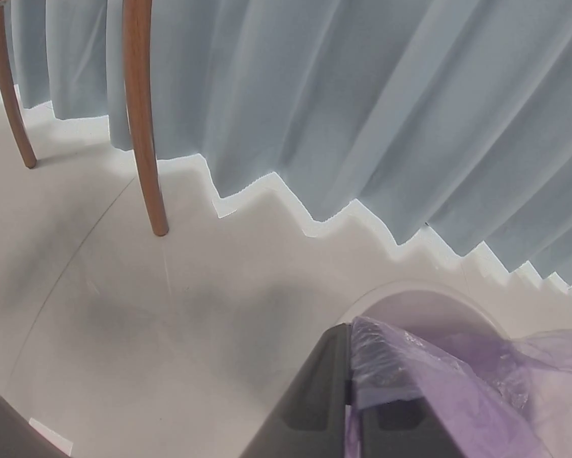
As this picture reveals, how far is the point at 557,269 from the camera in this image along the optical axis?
1.810ft

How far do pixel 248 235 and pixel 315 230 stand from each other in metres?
0.142

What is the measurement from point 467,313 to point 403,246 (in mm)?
418

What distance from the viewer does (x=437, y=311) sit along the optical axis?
0.656 feet

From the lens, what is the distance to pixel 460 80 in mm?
313

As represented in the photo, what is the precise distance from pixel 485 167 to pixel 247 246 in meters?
0.503

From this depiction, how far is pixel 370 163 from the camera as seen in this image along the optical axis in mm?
469

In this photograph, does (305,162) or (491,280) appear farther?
(491,280)

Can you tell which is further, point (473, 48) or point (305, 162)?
point (305, 162)

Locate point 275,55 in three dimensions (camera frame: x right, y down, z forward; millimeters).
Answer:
(-24, -237, 320)

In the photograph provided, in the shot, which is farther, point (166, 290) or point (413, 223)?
point (413, 223)

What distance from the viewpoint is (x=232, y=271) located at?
460mm

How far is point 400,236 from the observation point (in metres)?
0.541

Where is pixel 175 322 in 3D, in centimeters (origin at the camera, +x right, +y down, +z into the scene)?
(-16.8, 14.1, 38.6)

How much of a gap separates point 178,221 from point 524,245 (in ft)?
2.741

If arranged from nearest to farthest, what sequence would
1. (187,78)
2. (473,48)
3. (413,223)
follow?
(473,48) → (187,78) → (413,223)

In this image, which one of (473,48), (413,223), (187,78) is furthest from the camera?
(413,223)

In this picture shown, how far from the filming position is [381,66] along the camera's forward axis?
29.3cm

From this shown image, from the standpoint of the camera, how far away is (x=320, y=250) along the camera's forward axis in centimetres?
53.1

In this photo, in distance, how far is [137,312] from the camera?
1.243 ft

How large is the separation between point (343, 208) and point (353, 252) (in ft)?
0.391

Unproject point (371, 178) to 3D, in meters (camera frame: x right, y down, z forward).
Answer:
(0.184, -0.108, 0.538)

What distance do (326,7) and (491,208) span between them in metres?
0.505
